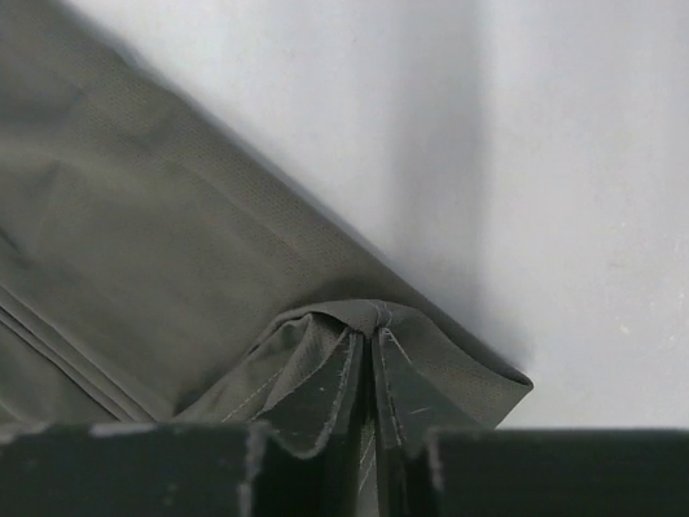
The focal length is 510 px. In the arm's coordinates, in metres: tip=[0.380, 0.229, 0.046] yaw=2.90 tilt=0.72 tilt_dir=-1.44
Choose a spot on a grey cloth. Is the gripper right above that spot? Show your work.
Grey cloth: at (134, 263)
Going straight down, the gripper lands at: (388, 316)
Gap right in the picture: about -0.103 m
Gap up in the picture: about 0.014 m
Picture right, in the arm's axes = (cos(yaw), sin(yaw)) = (cos(2.90), sin(2.90)) = (-0.971, 0.239)
Picture up, in the arm's axes = (-sin(yaw), cos(yaw)) = (-0.239, -0.971)
Move = gap right * picture right + gap up * picture up = -0.103 * (-0.971, 0.239) + 0.014 * (-0.239, -0.971) = (0.097, -0.038) m
Target = tip + move = (0.380, 0.229) + (0.097, -0.038) = (0.477, 0.191) m
Distance to move = sqrt(0.097^2 + (-0.038)^2) = 0.104 m
Lined up (within 0.02 m)? 0.104 >= 0.02, so no
